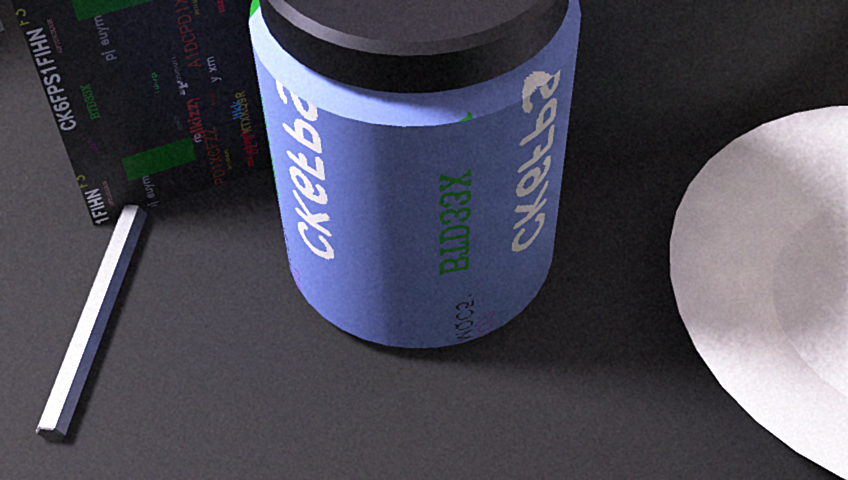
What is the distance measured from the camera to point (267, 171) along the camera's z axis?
0.376 m

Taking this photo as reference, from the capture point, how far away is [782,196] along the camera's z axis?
35.3 centimetres

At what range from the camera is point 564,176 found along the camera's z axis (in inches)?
14.66

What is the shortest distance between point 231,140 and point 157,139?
0.080 ft

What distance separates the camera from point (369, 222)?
28.3 cm

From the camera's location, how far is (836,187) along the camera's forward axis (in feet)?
1.175

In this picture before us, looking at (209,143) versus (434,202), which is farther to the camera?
(209,143)

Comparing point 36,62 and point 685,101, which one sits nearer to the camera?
point 36,62

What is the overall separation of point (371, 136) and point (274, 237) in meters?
0.107

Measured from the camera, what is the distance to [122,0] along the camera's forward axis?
0.305 m

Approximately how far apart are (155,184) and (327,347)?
80 mm

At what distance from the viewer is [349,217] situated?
0.932 ft

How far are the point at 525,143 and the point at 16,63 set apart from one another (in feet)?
0.739

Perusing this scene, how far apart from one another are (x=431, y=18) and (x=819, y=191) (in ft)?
0.552

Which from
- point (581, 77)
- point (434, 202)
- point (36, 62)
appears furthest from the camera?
point (581, 77)

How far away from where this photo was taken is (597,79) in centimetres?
35.2

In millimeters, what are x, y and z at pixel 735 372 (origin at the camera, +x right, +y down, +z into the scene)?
(84, 36, 306)

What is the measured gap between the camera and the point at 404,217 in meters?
0.279

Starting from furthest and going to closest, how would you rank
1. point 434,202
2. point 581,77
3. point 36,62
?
1. point 581,77
2. point 36,62
3. point 434,202

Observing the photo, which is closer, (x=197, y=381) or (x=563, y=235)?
(x=197, y=381)

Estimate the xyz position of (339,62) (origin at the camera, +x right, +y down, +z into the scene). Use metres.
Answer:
(-0.019, -0.039, 0.249)

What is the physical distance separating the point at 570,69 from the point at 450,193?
0.042 meters

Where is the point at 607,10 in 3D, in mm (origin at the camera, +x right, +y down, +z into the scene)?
(54, -67, 331)
